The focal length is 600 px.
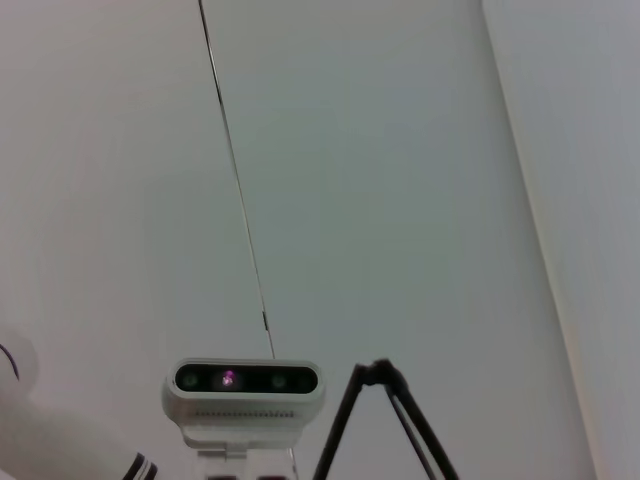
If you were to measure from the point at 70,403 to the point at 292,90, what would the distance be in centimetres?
49.6

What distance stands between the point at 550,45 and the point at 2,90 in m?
0.69

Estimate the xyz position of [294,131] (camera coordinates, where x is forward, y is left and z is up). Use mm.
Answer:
(839, 45, 153)

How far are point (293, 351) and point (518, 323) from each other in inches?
12.62

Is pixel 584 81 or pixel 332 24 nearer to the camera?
pixel 584 81

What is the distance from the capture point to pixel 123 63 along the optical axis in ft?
2.64

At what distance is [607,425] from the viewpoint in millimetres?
764

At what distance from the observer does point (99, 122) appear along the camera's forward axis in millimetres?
790

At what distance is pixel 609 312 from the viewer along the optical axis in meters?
0.72

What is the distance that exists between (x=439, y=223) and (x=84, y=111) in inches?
19.64

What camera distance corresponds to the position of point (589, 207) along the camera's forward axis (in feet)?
2.40

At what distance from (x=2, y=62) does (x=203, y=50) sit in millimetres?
252

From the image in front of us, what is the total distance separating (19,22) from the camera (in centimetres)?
78.4

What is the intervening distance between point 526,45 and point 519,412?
19.54 inches

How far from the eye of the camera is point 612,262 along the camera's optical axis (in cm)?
70.3

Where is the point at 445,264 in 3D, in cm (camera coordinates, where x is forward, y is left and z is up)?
(85.3, -16.7, -3.2)

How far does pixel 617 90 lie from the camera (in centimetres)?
65.0

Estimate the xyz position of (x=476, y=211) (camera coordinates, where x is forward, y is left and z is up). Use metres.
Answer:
(0.875, -0.216, 0.043)

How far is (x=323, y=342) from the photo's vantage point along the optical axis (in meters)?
0.81
